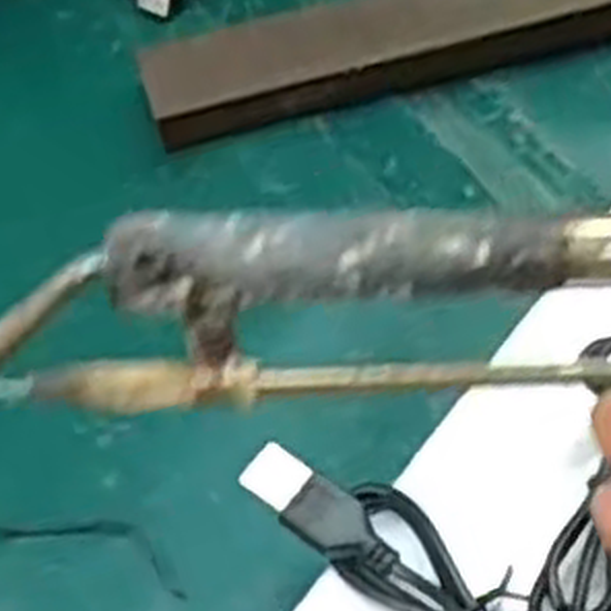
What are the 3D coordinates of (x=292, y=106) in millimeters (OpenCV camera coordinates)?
(-4, -62, 420)

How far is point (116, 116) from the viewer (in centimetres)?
42.5

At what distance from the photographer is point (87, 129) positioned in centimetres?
42.4

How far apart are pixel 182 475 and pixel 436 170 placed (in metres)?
0.13

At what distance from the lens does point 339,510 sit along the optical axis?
295mm

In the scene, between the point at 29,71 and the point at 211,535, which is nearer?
the point at 211,535

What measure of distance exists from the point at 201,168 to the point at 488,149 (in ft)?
0.29

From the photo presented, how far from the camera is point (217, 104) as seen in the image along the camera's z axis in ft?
1.37

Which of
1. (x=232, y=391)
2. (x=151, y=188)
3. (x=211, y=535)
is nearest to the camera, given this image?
(x=232, y=391)

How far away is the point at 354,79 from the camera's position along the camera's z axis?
1.383 ft

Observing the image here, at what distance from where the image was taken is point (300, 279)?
187 mm

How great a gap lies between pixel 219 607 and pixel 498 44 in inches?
8.11

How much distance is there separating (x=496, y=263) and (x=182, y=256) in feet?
0.14

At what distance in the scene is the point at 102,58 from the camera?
1.440ft

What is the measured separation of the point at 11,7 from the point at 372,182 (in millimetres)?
141

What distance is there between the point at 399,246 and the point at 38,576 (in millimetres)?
191

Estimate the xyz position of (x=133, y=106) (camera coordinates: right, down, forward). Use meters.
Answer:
(-0.053, -0.062, 0.426)

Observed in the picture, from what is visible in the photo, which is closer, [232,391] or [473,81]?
[232,391]

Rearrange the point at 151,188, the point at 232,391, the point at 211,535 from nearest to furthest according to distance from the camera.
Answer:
the point at 232,391 < the point at 211,535 < the point at 151,188

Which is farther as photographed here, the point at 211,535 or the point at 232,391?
the point at 211,535

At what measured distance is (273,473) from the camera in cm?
29.8

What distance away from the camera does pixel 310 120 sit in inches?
16.51

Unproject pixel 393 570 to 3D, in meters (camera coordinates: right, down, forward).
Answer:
(0.020, 0.060, 0.291)
